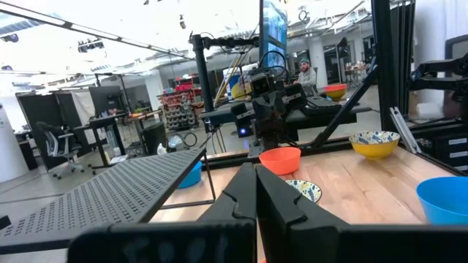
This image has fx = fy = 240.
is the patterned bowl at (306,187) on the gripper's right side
yep

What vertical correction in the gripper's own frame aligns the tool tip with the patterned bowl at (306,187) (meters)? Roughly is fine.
0.18 m down

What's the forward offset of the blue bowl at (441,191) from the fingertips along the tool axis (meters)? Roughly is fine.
0.20 m

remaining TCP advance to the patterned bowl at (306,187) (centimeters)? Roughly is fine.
27 cm

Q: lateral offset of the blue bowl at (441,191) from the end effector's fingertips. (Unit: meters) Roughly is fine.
0.29 m right

